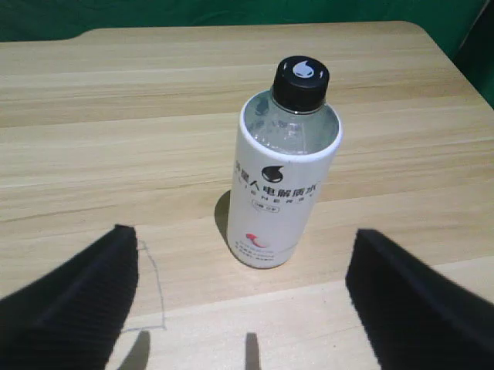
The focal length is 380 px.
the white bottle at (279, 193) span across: 2.4 in.
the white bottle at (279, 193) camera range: 9.5 in.
